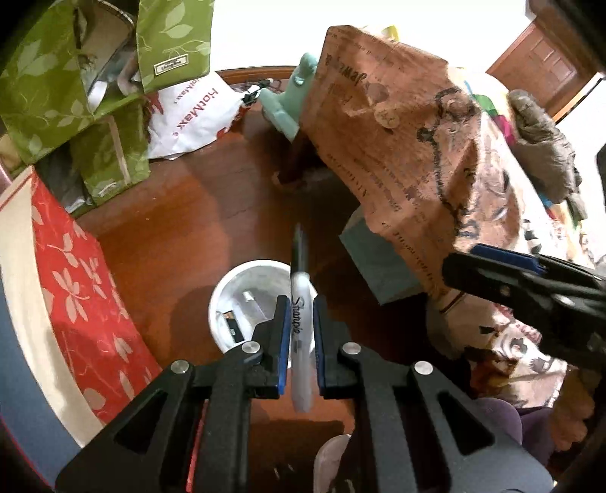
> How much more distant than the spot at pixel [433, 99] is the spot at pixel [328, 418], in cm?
22.8
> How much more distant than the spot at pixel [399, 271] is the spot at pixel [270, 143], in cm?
19.2
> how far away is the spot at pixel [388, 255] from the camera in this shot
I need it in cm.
55.7
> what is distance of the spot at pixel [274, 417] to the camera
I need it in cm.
44.0
